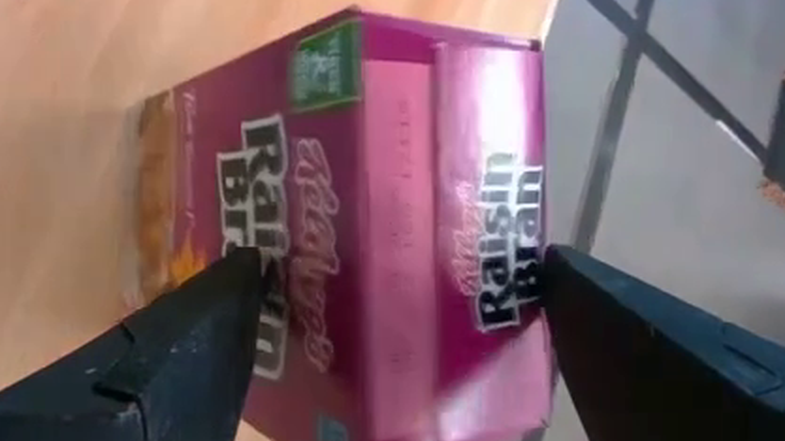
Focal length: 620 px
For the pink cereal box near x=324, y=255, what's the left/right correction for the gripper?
17 millimetres to the left
